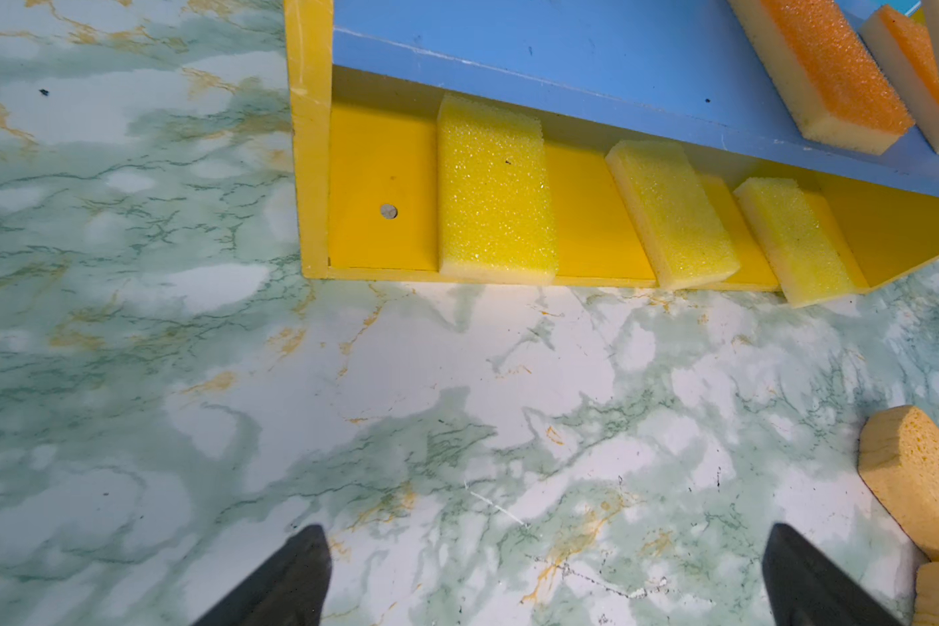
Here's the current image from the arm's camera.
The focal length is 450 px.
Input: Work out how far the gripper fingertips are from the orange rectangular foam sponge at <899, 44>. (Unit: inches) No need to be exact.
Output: 16
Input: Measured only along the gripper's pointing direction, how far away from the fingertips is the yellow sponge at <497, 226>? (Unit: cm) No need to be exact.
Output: 19
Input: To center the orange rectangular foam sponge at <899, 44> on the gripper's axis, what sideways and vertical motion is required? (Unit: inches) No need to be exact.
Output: right by 10; up by 4
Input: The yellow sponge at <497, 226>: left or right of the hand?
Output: left
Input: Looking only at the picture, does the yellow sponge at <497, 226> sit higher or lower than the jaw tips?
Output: higher
